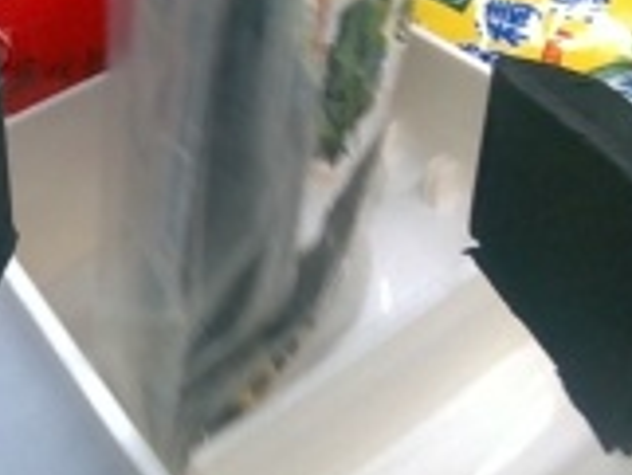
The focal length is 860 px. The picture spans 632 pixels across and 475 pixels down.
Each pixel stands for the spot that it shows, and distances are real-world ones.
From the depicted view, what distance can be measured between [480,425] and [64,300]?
0.389 ft

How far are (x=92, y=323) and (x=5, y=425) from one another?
1.42 inches

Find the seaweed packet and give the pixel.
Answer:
(264, 56)

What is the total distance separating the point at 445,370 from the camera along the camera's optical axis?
0.758 ft

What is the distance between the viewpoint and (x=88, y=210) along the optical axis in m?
0.242

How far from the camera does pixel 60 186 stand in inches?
9.10

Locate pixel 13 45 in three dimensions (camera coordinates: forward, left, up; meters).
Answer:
(0.200, 0.075, 0.047)

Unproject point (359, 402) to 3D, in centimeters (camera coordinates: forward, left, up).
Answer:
(22.4, -1.0, -4.1)

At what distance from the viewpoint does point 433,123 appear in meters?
0.265

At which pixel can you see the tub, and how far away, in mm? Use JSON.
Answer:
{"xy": [343, 469], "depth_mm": 213}

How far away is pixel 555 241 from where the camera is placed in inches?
3.86

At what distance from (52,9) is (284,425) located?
121mm

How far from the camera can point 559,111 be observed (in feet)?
0.320

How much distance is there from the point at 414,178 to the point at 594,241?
0.610ft

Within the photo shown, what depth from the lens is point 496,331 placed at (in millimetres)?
240

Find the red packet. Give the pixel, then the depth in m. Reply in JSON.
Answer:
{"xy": [37, 21], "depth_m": 0.206}

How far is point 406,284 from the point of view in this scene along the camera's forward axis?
0.250 m
